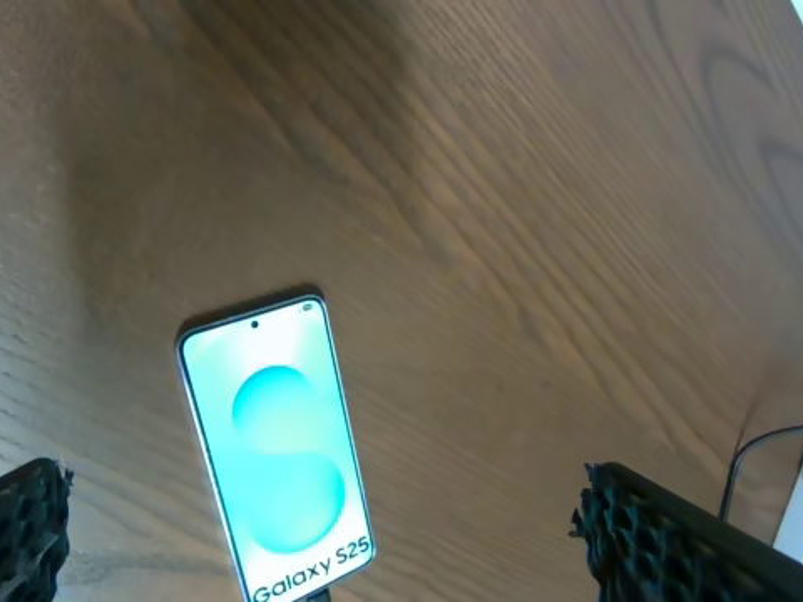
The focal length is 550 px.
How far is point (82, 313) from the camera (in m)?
0.215
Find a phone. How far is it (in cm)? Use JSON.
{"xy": [260, 370], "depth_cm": 24.3}
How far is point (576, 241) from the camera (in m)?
0.340
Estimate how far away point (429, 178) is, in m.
0.284
